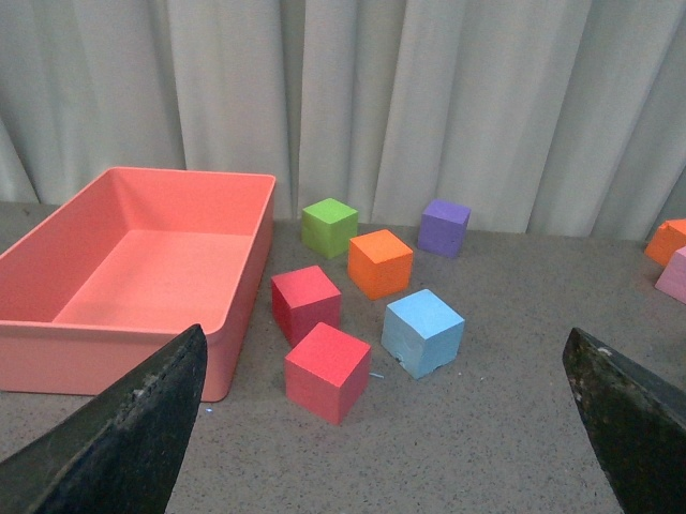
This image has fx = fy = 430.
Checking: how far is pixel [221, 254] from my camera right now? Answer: Depth: 621mm.
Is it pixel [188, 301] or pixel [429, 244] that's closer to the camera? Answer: Closer: pixel [188, 301]
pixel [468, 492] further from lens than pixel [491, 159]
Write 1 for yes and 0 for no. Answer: 0
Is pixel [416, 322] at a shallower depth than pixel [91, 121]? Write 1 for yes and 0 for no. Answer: 1
